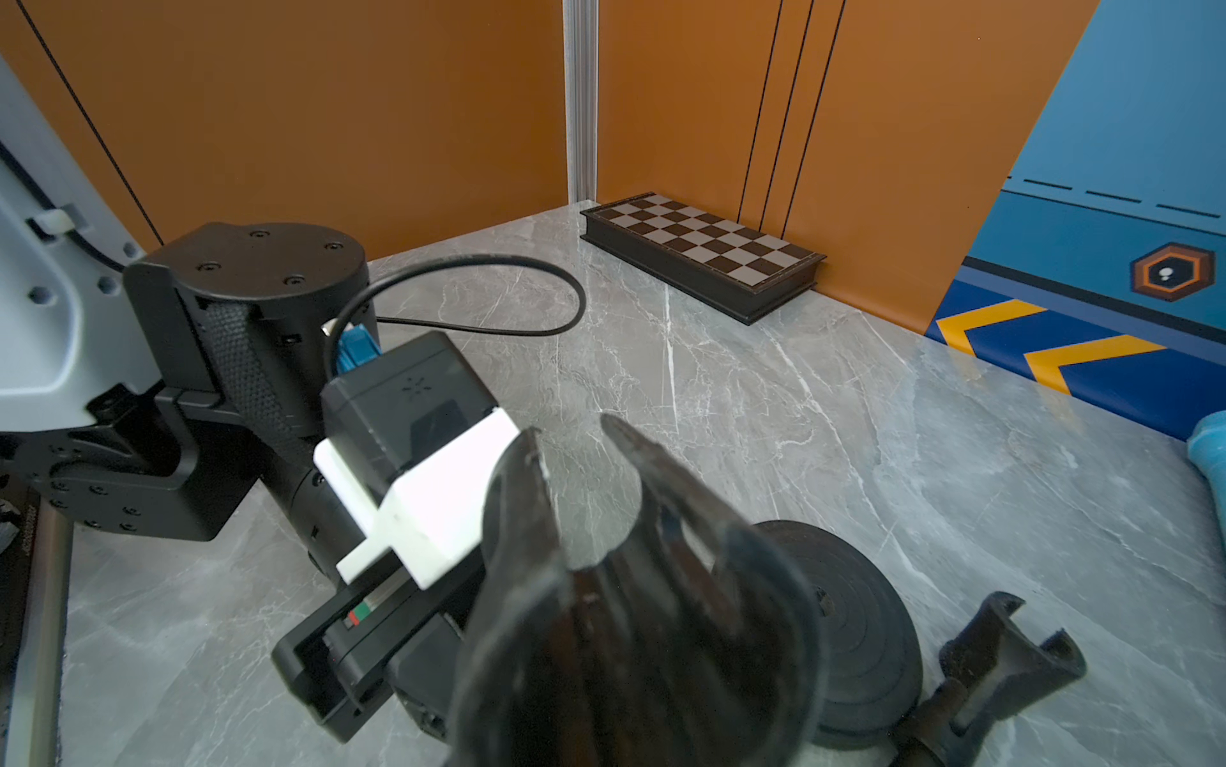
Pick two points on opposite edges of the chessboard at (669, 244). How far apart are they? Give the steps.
Physical size ≈ 32.3 cm
Opposite edges: (584, 211), (798, 294)
Apparent size = √((798 − 584)² + (294 − 211)²) = 230 px
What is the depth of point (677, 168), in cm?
68.6
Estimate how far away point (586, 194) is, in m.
0.85
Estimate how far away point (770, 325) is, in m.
0.50
